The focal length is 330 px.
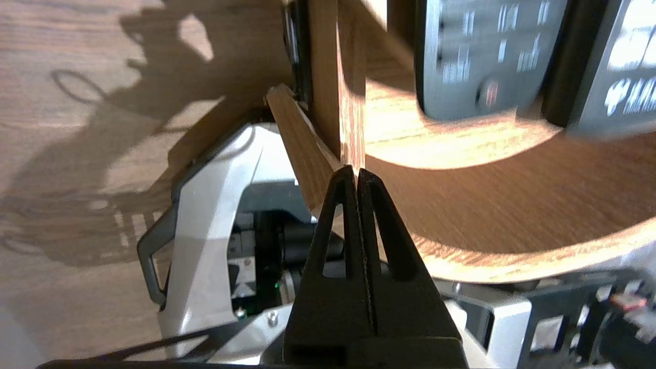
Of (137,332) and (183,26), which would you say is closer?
(183,26)

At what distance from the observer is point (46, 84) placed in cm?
59.9

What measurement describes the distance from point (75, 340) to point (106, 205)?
43.7cm

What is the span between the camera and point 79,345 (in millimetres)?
892

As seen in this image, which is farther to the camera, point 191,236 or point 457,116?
point 191,236

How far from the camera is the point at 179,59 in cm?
63.8

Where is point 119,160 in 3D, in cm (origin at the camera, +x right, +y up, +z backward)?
(-44.1, 5.5, -69.7)

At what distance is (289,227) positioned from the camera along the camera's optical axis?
0.631 metres

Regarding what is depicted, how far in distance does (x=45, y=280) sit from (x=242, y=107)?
2.080ft

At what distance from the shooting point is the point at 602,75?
108mm

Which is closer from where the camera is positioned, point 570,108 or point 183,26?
point 570,108

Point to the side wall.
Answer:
(339,76)

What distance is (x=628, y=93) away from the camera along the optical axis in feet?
0.377

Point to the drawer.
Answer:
(513, 246)

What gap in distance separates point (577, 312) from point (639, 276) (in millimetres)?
104

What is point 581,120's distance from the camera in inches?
4.56

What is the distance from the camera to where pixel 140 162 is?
0.711 metres

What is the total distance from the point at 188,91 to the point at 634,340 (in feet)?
2.655

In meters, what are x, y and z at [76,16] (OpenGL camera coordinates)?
(-0.431, 0.289, -0.566)
